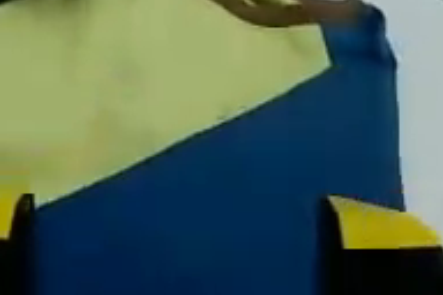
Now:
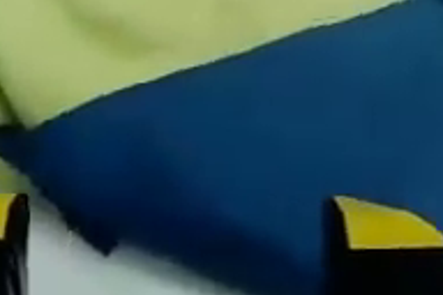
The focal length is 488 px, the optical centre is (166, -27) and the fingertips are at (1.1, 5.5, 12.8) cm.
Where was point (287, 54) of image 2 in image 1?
[195, 152]
